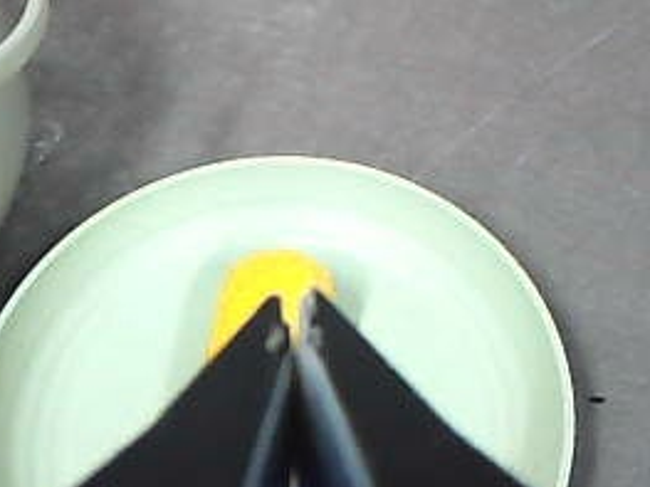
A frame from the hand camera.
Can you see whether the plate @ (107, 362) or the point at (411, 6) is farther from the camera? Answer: point at (411, 6)
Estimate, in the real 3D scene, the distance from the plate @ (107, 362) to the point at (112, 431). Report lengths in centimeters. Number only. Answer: 2.7
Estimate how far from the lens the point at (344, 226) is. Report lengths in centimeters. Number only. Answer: 43.2
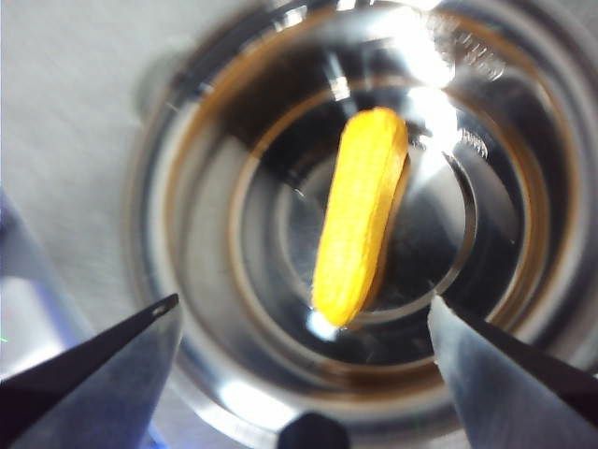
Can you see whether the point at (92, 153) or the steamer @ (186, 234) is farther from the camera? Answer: point at (92, 153)
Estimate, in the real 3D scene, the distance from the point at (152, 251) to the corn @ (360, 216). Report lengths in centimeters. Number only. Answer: 11.4
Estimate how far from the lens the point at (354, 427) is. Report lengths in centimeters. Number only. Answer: 17.0
